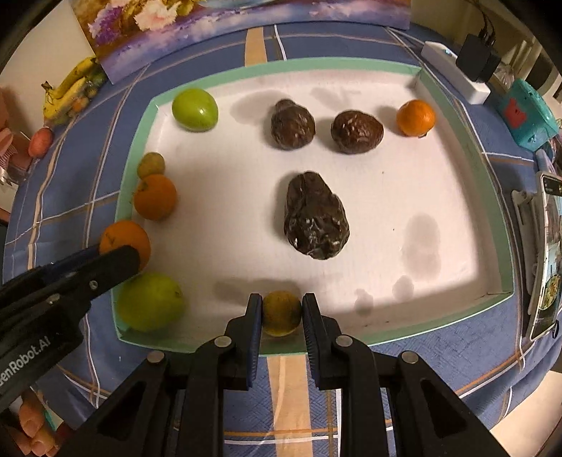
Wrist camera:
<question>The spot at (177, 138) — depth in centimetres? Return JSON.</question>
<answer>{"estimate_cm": 18.5}</answer>
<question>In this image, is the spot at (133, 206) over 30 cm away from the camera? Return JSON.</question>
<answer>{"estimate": false}</answer>
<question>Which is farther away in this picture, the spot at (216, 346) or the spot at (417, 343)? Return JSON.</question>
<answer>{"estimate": "spot at (417, 343)"}</answer>
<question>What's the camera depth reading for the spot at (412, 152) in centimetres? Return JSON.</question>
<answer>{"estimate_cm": 15.4}</answer>
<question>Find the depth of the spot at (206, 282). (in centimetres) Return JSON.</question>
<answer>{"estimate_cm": 14.3}</answer>
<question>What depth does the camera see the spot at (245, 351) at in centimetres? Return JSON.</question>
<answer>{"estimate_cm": 7.0}</answer>
